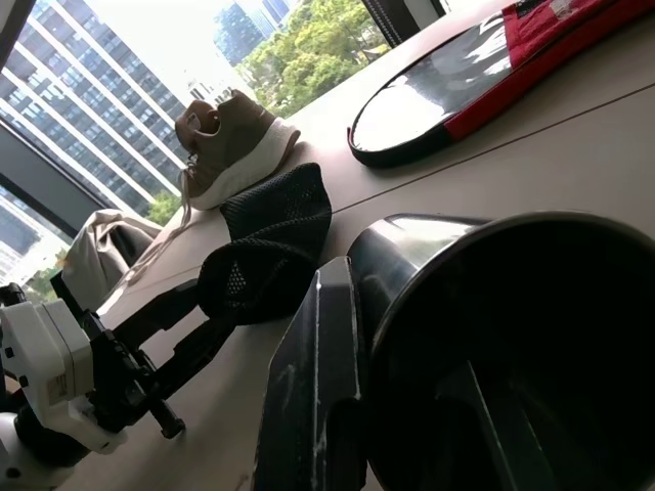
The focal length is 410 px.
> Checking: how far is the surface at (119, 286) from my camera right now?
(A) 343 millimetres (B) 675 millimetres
B
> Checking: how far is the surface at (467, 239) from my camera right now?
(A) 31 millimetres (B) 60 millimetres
B
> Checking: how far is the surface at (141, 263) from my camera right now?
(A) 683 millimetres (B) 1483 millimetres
A
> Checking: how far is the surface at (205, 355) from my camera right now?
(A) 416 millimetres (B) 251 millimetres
B
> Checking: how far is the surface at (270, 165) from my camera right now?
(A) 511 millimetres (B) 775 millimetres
A
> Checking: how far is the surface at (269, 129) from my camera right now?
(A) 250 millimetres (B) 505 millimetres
B
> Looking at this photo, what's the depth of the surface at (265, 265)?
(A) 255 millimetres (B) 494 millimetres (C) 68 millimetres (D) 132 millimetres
A
